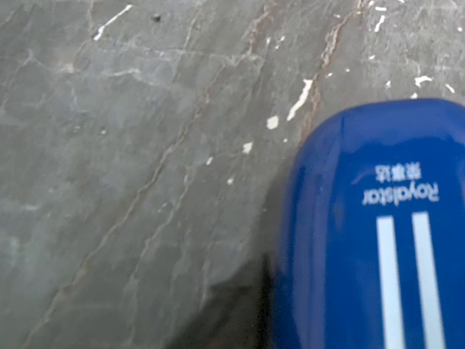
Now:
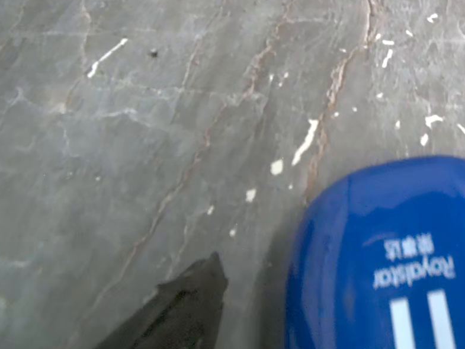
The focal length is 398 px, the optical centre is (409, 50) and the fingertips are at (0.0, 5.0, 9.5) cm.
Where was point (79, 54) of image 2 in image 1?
[86, 18]
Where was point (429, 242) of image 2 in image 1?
[417, 170]
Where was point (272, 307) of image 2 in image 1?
[268, 245]
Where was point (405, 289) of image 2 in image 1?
[392, 208]
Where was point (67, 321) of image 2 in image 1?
[75, 259]
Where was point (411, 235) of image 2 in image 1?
[400, 163]
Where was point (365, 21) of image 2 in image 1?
out of view
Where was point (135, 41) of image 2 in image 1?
[139, 7]
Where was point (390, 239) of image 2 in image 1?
[380, 164]
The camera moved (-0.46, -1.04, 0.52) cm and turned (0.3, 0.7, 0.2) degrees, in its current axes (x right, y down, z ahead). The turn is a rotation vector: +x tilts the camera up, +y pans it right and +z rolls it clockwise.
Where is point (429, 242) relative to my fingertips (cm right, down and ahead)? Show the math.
Same point in image 1: (417, 170)
Lens distortion: small
Corrected for the turn = (417, 170) rotated by (-0.3, -0.7, -0.2) degrees = (413, 172)
Parallax in y = 172 − 242 = -70 px
Pixels from centre = 172 − 50 = 122 px
Depth = (focal length × move down − pixels from centre × move ahead) / parallax = (398 × (-1.04) − 122 × 0.52) / (-70) = (-413.92 − 63.44) / (-70) = -477.36 / (-70) = 6.8 cm
Right of the camera ≈ 0.3 cm
Down from the camera ≈ 3.1 cm
Offset = (right, down, depth) − fingertips = (0.3, 3.1, 6.8) − (0.0, 5.0, 9.5) = (0.3, -1.9, -2.7) cm
Is that point where the fingertips would close? no
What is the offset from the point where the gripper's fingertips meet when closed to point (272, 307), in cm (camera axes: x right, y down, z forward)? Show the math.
Same point in image 1: (268, 245)
Lens distortion: small
Corrected for the turn = (268, 245) rotated by (-0.3, -0.7, -0.2) degrees = (263, 249)
Parallax in y = 249 − 307 = -58 px
Pixels from centre = 249 − 50 = 199 px
Depth = (focal length × move down − pixels from centre × move ahead) / parallax = (398 × (-1.04) − 199 × 0.52) / (-58) = (-413.92 − 103.48) / (-58) = -517.4 / (-58) = 8.9 cm
Right of the camera ≈ -3.1 cm
Down from the camera ≈ 5.4 cm
Offset = (right, down, depth) − fingertips = (-3.1, 5.4, 8.9) − (0.0, 5.0, 9.5) = (-3.1, 0.4, -0.6) cm
Is that point where the fingertips would close? maybe
